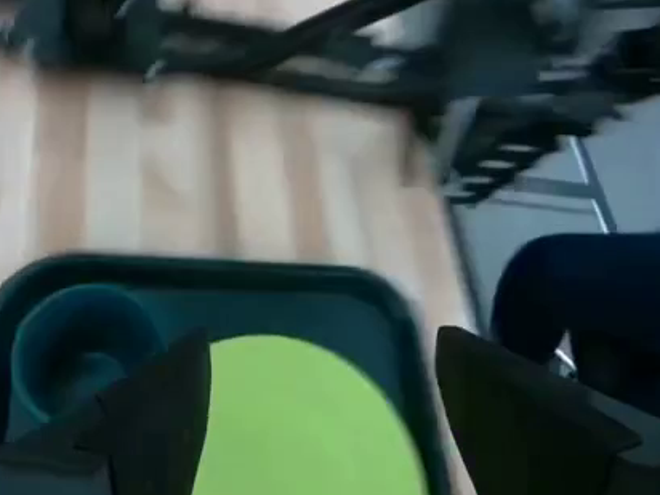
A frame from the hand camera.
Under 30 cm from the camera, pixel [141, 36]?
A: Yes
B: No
B
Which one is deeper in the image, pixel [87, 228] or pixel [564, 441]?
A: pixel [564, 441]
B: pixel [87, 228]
B
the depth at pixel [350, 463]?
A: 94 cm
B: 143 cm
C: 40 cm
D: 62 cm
C
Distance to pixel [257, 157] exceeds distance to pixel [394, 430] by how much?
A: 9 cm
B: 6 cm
B
